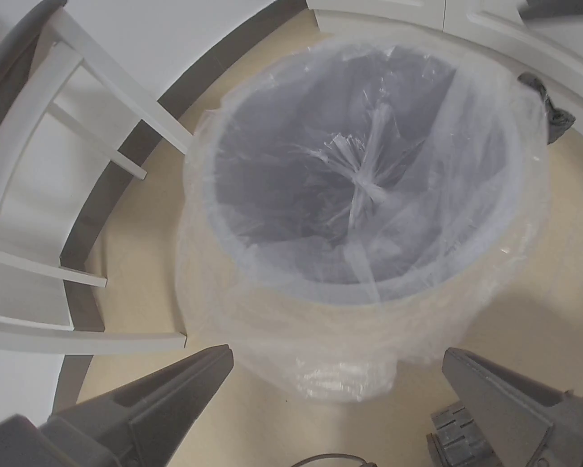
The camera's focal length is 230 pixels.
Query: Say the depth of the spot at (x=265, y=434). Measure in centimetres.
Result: 31.7 cm.
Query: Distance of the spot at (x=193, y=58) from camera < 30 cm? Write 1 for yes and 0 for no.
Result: 0
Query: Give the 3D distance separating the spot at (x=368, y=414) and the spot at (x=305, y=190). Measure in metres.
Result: 0.326 m.
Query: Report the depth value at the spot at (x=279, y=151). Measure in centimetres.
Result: 21.8 cm.
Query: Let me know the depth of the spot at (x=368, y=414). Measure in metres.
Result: 0.272 m.
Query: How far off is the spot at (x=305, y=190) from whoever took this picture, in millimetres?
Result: 245 mm.
